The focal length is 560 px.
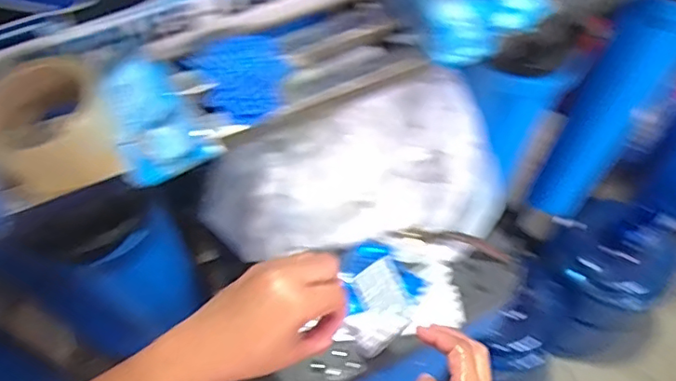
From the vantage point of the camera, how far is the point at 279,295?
380mm

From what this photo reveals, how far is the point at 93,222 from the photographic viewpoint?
0.480 metres

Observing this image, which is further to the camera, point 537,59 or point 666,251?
point 666,251

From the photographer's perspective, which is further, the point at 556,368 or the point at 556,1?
the point at 556,368

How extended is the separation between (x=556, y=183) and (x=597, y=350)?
20.29 inches

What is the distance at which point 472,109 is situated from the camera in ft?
2.151

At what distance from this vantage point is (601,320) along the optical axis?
4.089 ft

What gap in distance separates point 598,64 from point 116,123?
63.6cm

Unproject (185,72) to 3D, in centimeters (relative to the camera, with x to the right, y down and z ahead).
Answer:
(-13.3, -10.2, 50.0)

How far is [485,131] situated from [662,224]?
595 mm

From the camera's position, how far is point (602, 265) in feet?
3.730

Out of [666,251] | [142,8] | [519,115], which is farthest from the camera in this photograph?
[666,251]

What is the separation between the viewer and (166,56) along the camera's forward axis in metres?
0.536

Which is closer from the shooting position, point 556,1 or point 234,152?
point 556,1

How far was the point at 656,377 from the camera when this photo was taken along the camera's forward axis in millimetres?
1383

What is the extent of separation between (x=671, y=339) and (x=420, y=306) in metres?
1.092

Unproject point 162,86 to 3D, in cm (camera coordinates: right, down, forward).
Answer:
(-14.7, -8.6, 47.8)

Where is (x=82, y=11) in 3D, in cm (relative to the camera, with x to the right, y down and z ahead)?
(-20.9, -14.5, 47.1)

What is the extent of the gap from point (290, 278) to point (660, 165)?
4.491ft

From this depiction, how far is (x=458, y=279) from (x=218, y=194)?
0.305m

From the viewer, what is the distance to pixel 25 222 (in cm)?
45.1

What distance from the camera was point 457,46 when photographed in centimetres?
49.4

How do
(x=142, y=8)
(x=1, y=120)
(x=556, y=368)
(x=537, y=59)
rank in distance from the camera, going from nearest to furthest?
(x=1, y=120) → (x=142, y=8) → (x=537, y=59) → (x=556, y=368)
